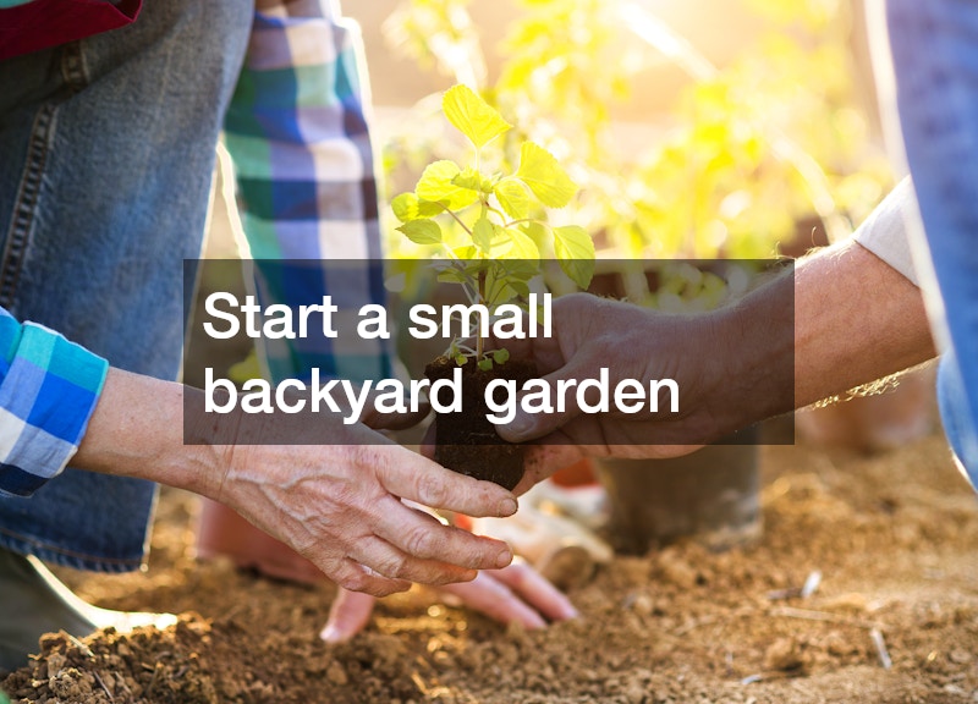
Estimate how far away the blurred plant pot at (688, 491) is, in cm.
207.0
